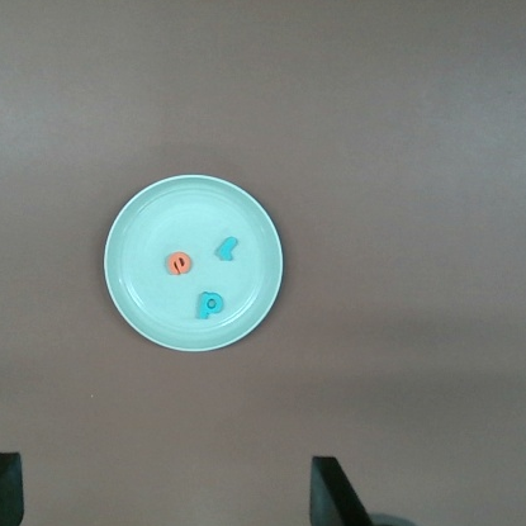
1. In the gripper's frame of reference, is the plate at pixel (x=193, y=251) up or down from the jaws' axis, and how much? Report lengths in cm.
Up: 5 centimeters.
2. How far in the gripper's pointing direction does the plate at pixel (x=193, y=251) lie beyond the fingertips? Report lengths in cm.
41 centimeters.
